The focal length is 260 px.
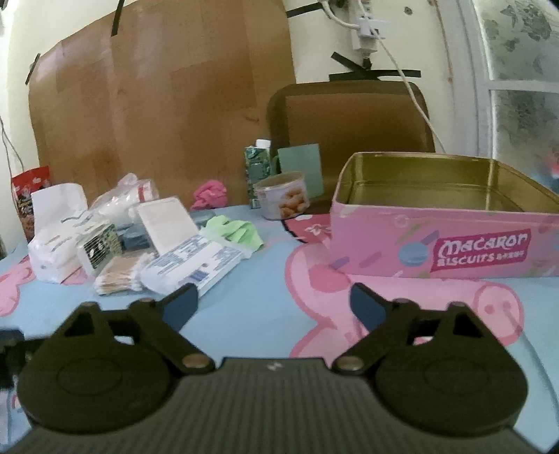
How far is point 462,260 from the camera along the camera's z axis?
0.608 ft

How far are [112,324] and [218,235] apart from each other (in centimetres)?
23.6

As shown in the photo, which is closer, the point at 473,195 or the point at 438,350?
the point at 438,350

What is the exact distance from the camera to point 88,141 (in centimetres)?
51.6

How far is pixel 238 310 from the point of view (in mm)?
210

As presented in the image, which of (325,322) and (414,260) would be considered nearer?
(325,322)

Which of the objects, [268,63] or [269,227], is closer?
[269,227]

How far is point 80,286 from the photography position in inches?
10.47

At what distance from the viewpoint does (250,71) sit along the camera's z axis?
469mm

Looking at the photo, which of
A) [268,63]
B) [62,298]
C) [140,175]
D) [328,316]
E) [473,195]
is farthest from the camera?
[140,175]

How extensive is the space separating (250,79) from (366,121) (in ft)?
0.848

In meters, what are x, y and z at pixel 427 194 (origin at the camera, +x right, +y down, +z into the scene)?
(0.279, -0.052, 0.405)

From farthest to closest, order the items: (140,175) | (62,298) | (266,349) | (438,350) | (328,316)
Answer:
(140,175), (62,298), (328,316), (266,349), (438,350)

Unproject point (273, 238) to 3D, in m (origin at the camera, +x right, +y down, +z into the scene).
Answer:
(0.001, 0.019, 0.335)

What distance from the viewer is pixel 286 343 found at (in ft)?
0.556

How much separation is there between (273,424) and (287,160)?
0.474m

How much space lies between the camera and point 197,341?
181 mm

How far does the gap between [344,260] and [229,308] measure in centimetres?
11.4

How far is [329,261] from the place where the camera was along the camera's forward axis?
0.854ft

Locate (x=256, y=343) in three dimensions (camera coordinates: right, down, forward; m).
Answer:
(-0.012, 0.087, 0.173)

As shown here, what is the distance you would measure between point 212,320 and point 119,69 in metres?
0.598

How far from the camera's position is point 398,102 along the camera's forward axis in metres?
0.469

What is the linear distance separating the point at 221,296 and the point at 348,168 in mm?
277
